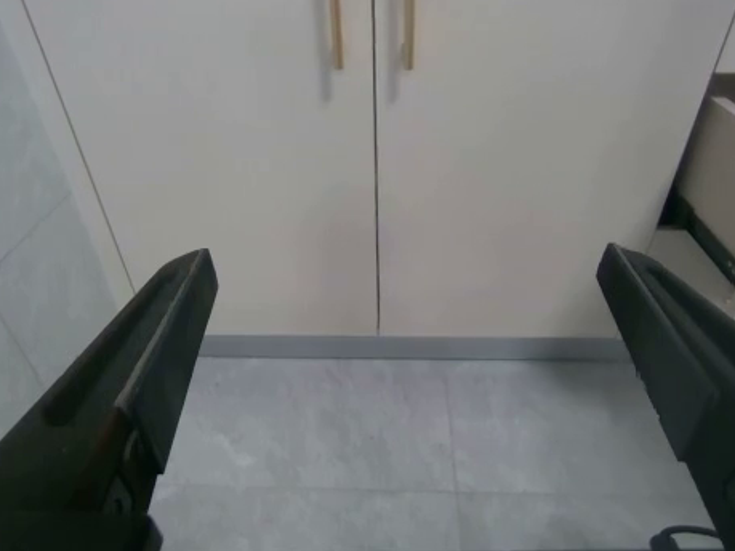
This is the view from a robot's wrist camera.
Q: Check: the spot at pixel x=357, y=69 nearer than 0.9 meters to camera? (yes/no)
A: yes
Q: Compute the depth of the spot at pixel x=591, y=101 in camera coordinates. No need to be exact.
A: It's roughly 64 centimeters from the lens.
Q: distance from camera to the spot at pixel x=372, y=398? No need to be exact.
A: The depth is 93 centimeters.
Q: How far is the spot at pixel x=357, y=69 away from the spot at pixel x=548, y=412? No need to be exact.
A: Looks like 64 centimeters.
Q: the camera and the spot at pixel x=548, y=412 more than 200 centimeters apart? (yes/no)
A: no
